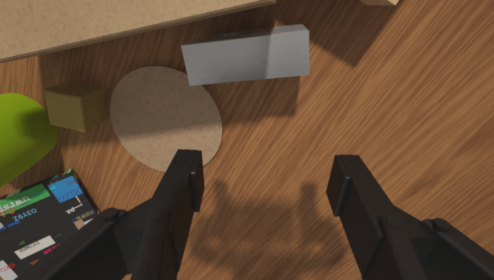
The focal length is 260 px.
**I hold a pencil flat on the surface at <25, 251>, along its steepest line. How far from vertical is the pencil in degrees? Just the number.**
56

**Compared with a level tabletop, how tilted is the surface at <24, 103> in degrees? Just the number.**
83

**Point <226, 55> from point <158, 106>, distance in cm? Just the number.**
9.3

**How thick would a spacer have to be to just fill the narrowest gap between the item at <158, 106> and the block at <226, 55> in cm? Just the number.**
1.5

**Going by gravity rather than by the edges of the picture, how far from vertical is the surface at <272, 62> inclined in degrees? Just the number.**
90

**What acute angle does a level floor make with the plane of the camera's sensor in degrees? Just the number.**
28

